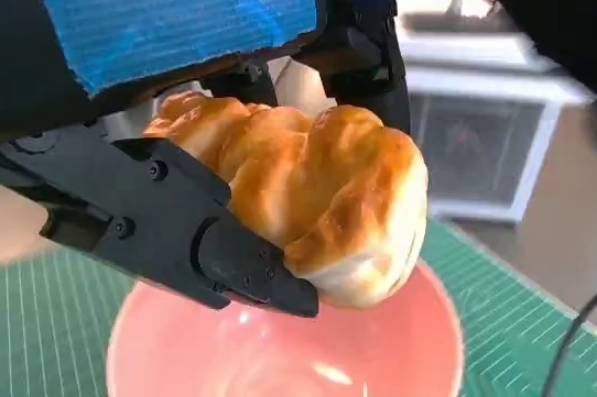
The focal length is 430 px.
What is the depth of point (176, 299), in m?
0.279
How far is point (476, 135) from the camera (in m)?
1.323
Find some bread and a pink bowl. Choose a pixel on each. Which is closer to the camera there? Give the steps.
Bread: at (366, 231), depth ~ 11.2 cm
Pink bowl: at (190, 361), depth ~ 27.2 cm
Compare the depths: 11.2 < 27.2
Answer: bread
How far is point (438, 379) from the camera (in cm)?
24.5
